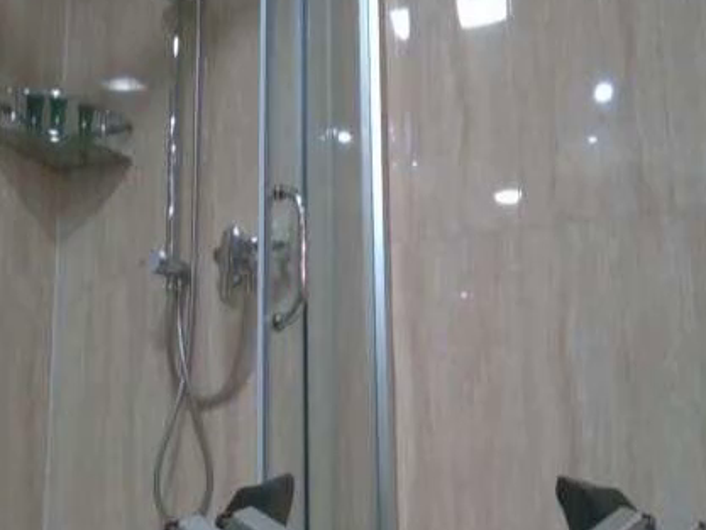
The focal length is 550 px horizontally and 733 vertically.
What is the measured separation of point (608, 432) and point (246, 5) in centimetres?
102.0

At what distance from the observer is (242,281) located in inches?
47.23

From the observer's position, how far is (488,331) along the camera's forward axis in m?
1.059

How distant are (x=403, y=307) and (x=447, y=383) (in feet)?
0.479

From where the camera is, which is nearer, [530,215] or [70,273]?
[530,215]

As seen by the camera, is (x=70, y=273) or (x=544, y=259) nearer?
(x=544, y=259)

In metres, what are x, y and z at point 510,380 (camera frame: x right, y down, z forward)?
(0.305, 0.166, 1.029)

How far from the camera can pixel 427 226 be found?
1.134 m

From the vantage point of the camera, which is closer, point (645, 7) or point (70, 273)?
point (645, 7)

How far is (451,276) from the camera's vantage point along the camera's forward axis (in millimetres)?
1101

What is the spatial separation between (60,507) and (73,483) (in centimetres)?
4.8

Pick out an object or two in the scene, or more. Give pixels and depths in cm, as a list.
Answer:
- glossy beige wall tiles [664,232]: 98.4 cm

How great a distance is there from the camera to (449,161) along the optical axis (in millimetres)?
1141

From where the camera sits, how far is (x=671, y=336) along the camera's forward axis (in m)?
0.954

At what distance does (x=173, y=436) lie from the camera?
121.7cm

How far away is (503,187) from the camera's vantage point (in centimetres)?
109.7

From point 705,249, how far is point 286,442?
0.796 meters

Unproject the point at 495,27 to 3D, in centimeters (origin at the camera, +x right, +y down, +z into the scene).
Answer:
(30.0, -37.2, 115.3)
